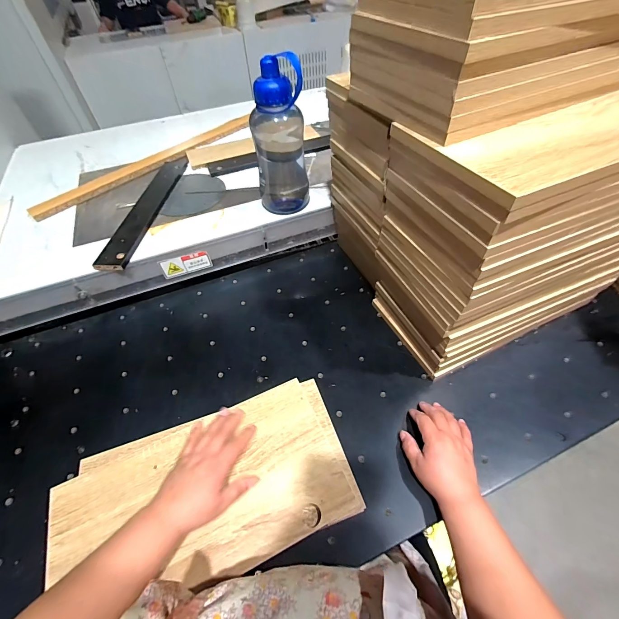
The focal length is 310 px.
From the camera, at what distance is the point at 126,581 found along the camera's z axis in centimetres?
31.0

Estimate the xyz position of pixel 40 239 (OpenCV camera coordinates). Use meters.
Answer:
(-0.580, -0.152, 0.677)

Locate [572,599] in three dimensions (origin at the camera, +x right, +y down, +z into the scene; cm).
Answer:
(85.5, 94.2, 101.8)

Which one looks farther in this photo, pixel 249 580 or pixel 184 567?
pixel 184 567

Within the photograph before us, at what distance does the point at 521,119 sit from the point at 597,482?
146.2cm

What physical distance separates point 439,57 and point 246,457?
0.518m

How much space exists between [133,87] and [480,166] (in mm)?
2320

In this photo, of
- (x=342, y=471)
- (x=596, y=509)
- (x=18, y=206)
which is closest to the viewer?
(x=342, y=471)

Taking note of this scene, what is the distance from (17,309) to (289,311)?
1.738 ft

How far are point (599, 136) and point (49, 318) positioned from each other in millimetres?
939

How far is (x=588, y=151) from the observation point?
0.329m

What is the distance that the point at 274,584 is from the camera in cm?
26.8

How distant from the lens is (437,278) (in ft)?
1.423

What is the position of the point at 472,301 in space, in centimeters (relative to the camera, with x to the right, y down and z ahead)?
(20.6, -1.1, 39.6)

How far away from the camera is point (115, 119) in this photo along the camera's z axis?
1.925 meters

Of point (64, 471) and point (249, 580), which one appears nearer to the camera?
point (249, 580)

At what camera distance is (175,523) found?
0.348 meters

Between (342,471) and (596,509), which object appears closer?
(342,471)

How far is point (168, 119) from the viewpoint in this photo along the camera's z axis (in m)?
1.082

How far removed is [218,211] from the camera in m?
0.714

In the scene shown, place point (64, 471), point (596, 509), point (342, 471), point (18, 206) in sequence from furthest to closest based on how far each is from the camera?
point (596, 509)
point (18, 206)
point (64, 471)
point (342, 471)

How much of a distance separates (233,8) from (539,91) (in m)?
2.478

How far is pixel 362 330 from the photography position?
621 mm
